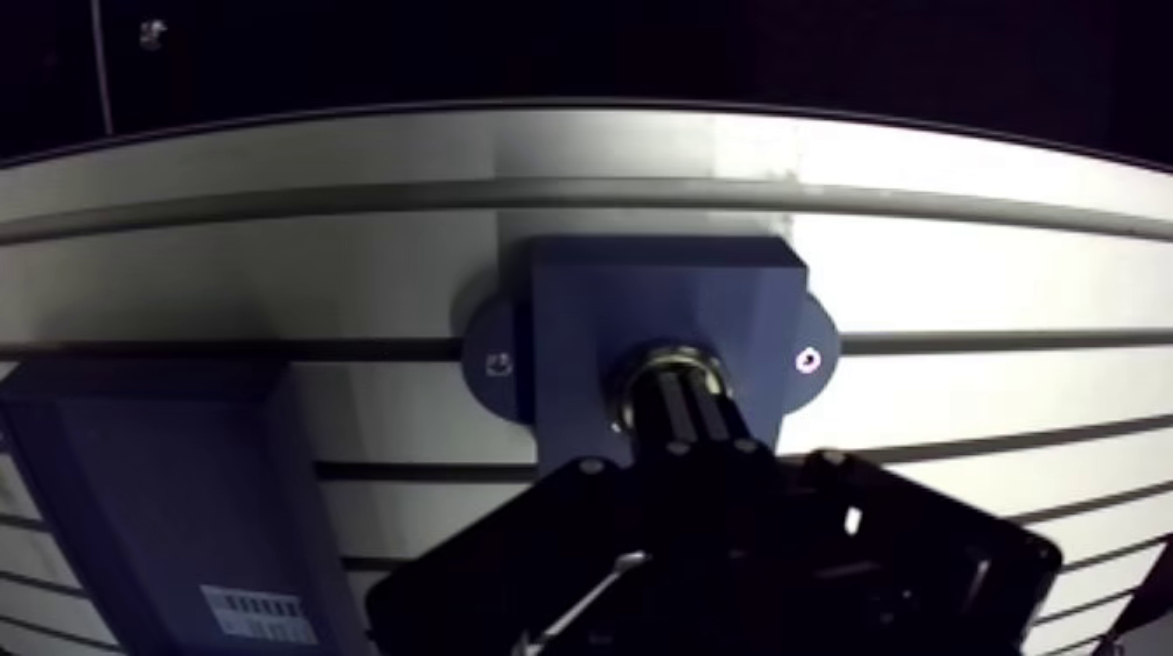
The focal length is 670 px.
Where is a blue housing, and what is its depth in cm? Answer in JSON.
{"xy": [576, 314], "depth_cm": 17.7}
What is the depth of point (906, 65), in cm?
17.0
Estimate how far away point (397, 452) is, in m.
0.227
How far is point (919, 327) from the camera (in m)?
0.208
